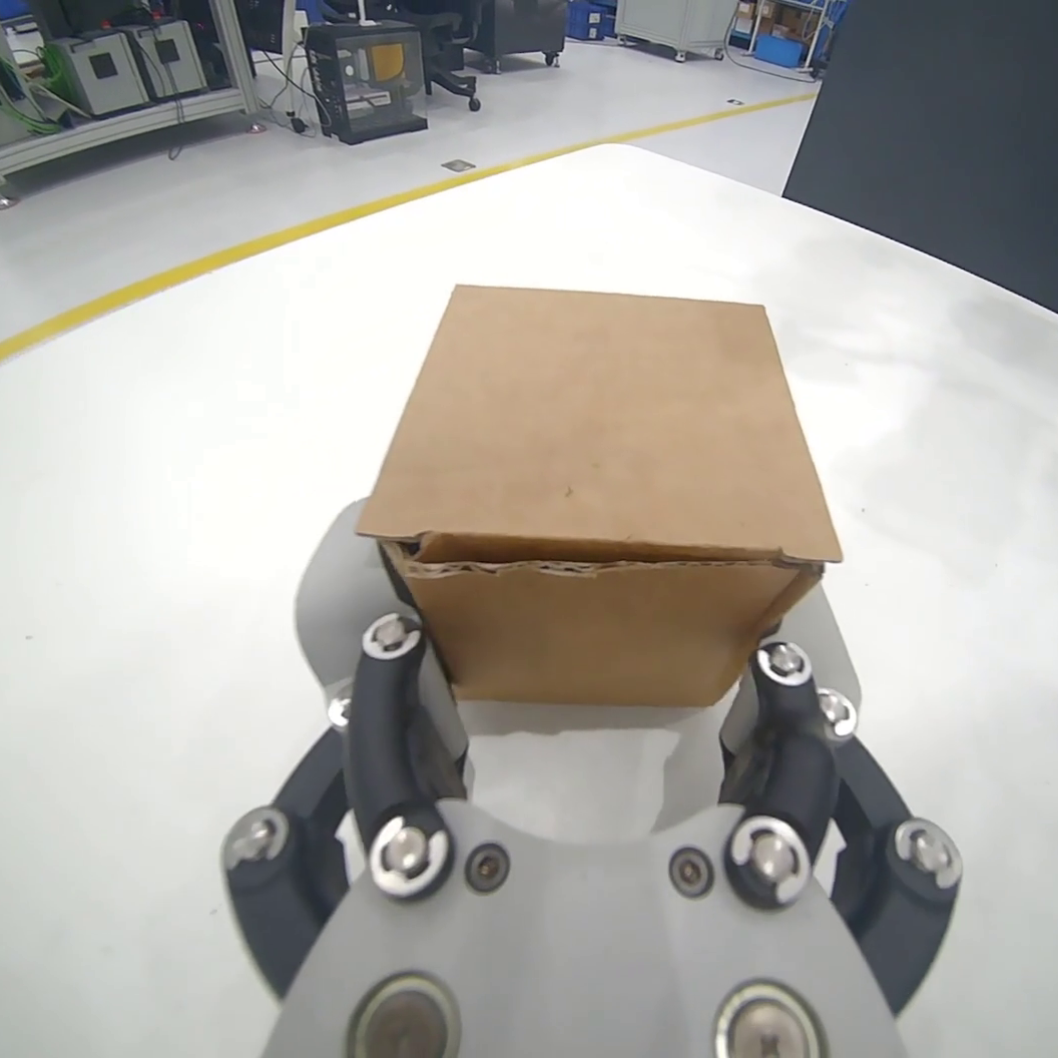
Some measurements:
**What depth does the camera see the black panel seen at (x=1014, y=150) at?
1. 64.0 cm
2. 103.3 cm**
1

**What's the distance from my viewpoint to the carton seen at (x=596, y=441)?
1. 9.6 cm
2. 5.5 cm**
1

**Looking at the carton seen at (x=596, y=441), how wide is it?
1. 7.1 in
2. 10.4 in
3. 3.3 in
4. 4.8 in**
3

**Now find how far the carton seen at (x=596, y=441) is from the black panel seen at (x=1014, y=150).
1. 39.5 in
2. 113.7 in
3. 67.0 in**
1

